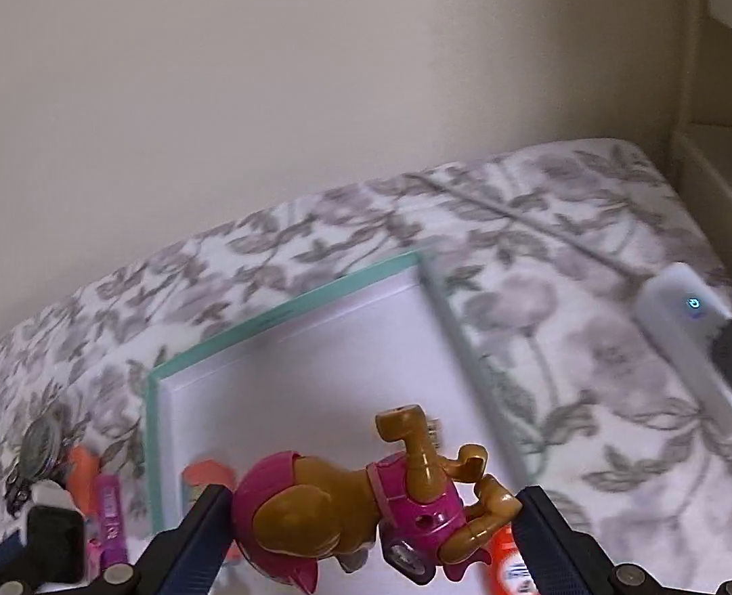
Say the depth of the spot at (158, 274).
423 millimeters

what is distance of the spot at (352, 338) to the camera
291 millimeters

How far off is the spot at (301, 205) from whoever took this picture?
409 millimeters

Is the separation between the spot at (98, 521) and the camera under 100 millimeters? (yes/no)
no

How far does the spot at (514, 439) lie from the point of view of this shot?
198 millimeters

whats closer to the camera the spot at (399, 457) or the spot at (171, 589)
the spot at (171, 589)

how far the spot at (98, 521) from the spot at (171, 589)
300 millimeters

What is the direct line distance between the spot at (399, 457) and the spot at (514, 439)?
124 millimeters

